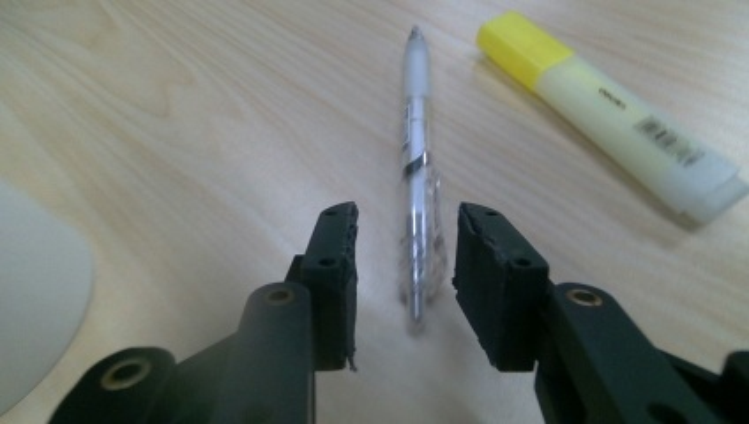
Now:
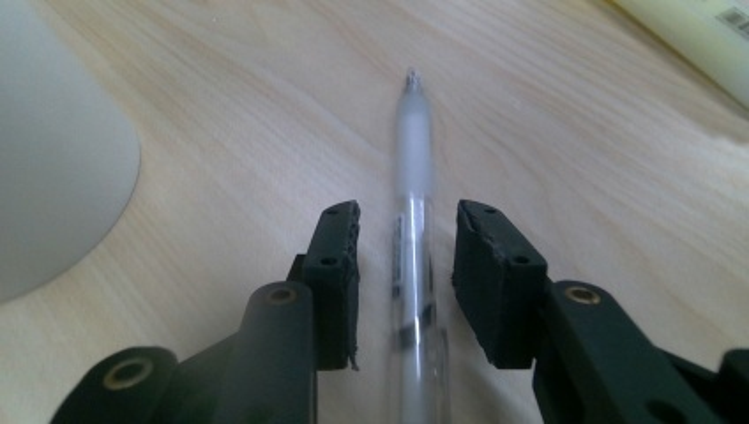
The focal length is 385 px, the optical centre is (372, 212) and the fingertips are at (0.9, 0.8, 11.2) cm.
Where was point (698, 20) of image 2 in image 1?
[618, 130]
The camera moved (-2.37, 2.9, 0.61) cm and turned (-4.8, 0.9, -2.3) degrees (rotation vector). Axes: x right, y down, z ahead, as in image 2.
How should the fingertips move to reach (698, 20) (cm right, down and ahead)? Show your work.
Match in image 1: (618, 130)
Lens distortion: small
With the camera's turn undone = (618, 130) rotated by (4.8, -0.9, 2.3) degrees = (618, 107)
Disparity in y = 107 - 20 = 87 px
Pixels from centre = 107 - 212 = -105 px
Depth = (focal length * move down - pixels from centre * move ahead) / disparity = (385 * 2.9 - (-105) * 0.61) / 87 = (1116.5 - (-64.05)) / 87 = 1180.55 / 87 = 13.6 cm
Right of the camera = (x - centre x) * depth / focal length = (698 - 372) * 13.6 / 385 = 11.5 cm
Down from the camera = (y - centre y) * depth / focal length = (20 - 212) * 13.6 / 385 = -6.8 cm
Offset = (right, down, depth) - fingertips = (11.5, -6.8, 13.6) - (0.9, 0.8, 11.2) = (10.6, -7.6, 2.4) cm
Between the fingers? no
